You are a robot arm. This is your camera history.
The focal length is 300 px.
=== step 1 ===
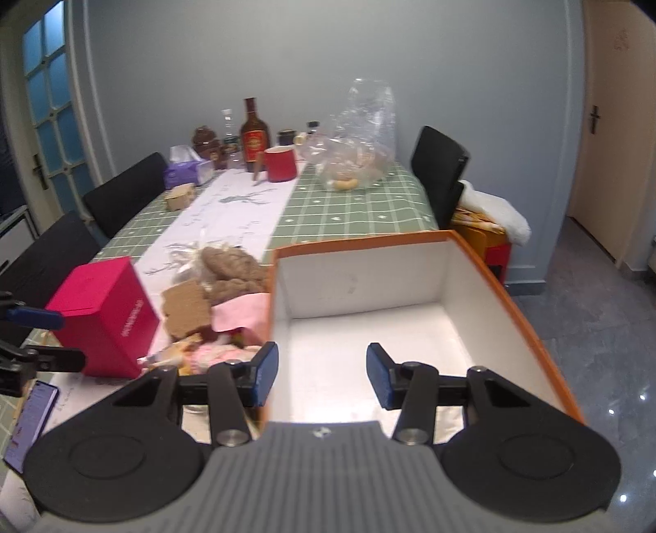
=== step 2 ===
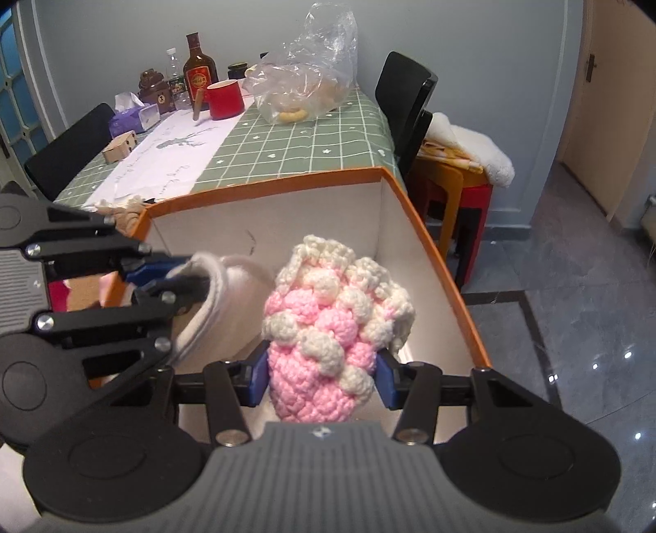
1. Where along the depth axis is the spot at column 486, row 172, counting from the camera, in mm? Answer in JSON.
{"result_mm": 757}
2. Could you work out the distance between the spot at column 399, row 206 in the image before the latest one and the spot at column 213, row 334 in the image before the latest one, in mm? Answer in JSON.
{"result_mm": 480}
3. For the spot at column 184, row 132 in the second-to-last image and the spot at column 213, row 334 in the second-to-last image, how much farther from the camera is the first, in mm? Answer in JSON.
{"result_mm": 671}
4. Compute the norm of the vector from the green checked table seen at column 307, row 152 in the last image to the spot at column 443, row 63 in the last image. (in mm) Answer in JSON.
{"result_mm": 717}
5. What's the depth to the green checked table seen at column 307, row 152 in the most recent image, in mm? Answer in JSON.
{"result_mm": 506}
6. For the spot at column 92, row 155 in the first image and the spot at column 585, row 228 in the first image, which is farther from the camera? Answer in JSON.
{"result": "spot at column 585, row 228 in the first image"}
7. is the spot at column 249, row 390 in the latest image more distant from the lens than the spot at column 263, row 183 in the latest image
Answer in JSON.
{"result": false}
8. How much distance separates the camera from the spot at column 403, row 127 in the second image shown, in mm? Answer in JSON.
{"result_mm": 495}
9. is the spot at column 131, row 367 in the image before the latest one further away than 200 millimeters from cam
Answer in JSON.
{"result": true}
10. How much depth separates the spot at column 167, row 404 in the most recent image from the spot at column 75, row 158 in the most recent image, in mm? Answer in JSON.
{"result_mm": 576}
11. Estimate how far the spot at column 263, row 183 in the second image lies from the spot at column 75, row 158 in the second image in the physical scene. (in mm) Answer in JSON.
{"result_mm": 851}
